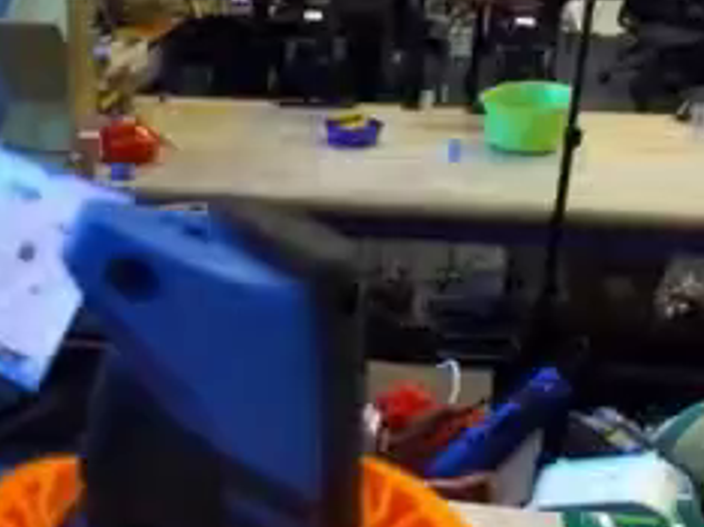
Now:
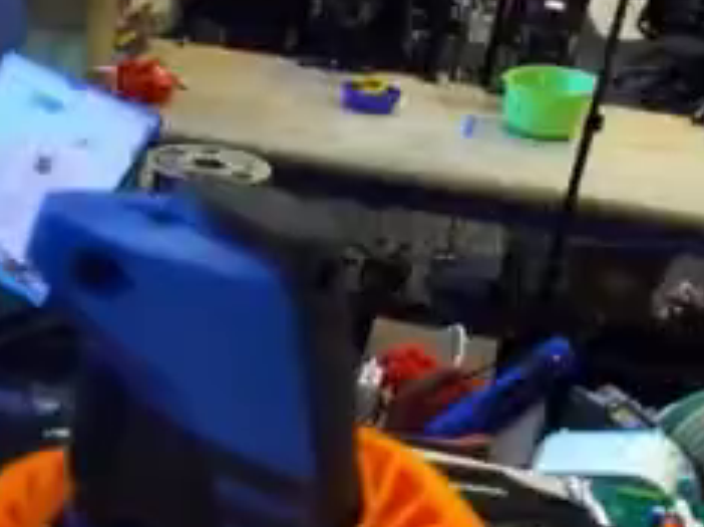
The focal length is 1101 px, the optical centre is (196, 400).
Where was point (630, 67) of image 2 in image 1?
[616, 62]
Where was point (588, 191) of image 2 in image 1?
[576, 204]
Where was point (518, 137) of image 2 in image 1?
[503, 155]
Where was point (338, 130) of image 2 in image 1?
[323, 169]
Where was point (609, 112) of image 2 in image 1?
[588, 123]
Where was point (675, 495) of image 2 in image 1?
[672, 518]
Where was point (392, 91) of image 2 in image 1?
[374, 124]
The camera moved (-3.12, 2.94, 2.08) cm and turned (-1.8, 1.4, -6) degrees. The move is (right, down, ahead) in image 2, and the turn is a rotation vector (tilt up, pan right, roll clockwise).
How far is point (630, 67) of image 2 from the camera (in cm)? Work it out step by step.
In image 1: (616, 62)
Lens distortion: small
Corrected for the turn = (616, 62) rotated by (1.8, -1.4, 6) degrees = (624, 72)
Disparity in x = 624 - 630 = -6 px, too small to triangulate
Depth ~ 631.0 cm
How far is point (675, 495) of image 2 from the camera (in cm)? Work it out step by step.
In image 1: (672, 518)
Lens distortion: small
Corrected for the turn = (672, 518) rotated by (1.8, -1.4, 6) degrees = (626, 529)
Disparity in x = 626 - 675 = -49 px
Pixels from centre = 626 - 196 = 430 px
Depth = (focal length * move right - pixels from centre * move ahead) / disparity = (1101 * (-3.12) - 430 * 2.08) / (-49) = (-3435.12 - 894.4) / (-49) = -4329.52 / (-49) = 88.4 cm
